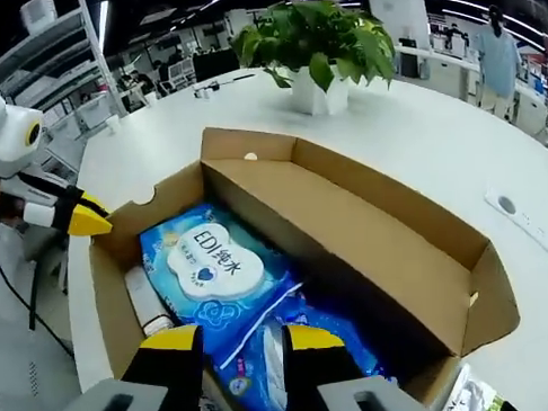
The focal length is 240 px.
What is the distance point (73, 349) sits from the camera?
171 mm

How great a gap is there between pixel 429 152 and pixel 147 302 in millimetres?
487

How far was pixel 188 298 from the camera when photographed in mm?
178

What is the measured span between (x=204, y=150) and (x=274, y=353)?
220mm

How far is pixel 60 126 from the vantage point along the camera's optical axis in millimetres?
1368

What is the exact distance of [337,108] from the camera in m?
0.533

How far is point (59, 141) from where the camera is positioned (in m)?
0.700

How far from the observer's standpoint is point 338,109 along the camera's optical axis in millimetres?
536

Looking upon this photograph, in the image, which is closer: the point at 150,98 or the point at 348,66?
the point at 348,66

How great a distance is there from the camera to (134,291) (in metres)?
0.201

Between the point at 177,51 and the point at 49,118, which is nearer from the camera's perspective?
the point at 49,118

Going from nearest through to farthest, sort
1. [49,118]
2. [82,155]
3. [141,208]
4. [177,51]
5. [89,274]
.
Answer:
[141,208] → [89,274] → [82,155] → [49,118] → [177,51]

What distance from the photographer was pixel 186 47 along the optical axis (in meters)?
4.761

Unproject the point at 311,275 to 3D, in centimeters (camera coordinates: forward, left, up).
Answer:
(16.7, -2.8, -5.0)

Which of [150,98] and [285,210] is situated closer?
[285,210]

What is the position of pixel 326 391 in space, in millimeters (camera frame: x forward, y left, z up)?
(52, -18, -53)

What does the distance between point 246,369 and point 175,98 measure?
132.8 cm

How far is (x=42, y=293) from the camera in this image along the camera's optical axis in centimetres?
107.2

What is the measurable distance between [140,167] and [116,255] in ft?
1.162

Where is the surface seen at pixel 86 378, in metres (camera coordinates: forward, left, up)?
(0.143, 0.198, -0.190)

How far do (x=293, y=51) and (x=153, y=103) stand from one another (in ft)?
3.560

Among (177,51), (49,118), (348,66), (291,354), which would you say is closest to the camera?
(291,354)

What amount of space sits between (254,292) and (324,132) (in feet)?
1.248
